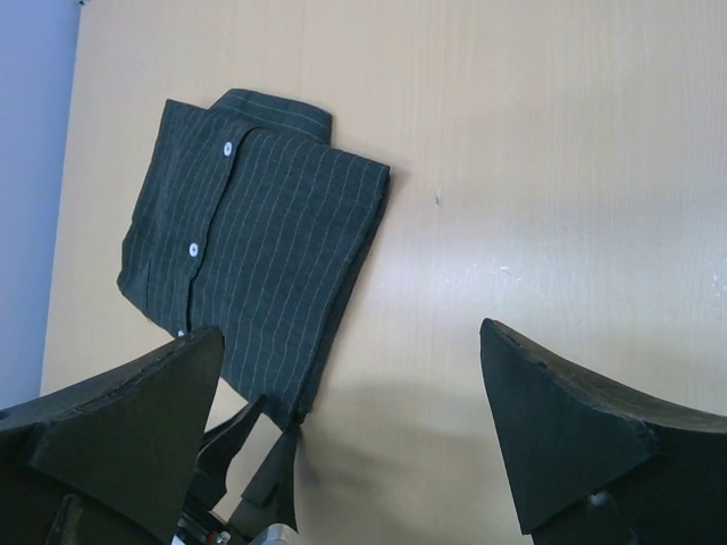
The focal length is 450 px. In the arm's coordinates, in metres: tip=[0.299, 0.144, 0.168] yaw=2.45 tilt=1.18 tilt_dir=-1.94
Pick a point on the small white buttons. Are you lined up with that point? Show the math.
Small white buttons: pixel (228, 149)
Spot straight below the gripper: (505, 345)
Error right in the picture ≈ -0.193 m
Error up in the picture ≈ 0.161 m
Picture right, in the arm's axes = (cos(yaw), sin(yaw)) = (cos(2.45), sin(2.45)) = (-0.770, 0.638)
Picture up, in the arm's axes = (-sin(yaw), cos(yaw)) = (-0.638, -0.770)
Move = error right × picture right + error up × picture up = -0.193 × (-0.770, 0.638) + 0.161 × (-0.638, -0.770) = (0.046, -0.247) m
New position = tip + move = (0.299, 0.144) + (0.046, -0.247) = (0.345, -0.103) m
Length of the move = √(0.046² + (-0.247)²) = 0.251 m
Lined up (within 0.02 m)? 0.251 ≥ 0.02, so no
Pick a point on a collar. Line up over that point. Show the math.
Collar: pixel (278, 111)
Spot straight below the gripper: (505, 345)
Error right in the picture ≈ -0.166 m
Error up in the picture ≈ 0.196 m
Picture right, in the arm's axes = (cos(yaw), sin(yaw)) = (cos(2.45), sin(2.45)) = (-0.770, 0.638)
Picture up, in the arm's axes = (-sin(yaw), cos(yaw)) = (-0.638, -0.770)
Move = error right × picture right + error up × picture up = -0.166 × (-0.770, 0.638) + 0.196 × (-0.638, -0.770) = (0.003, -0.257) m
New position = tip + move = (0.299, 0.144) + (0.003, -0.257) = (0.302, -0.113) m
Length of the move = √(0.003² + (-0.257)²) = 0.257 m
Lined up to begin with (within 0.02 m)? 0.257 ≥ 0.02, so no
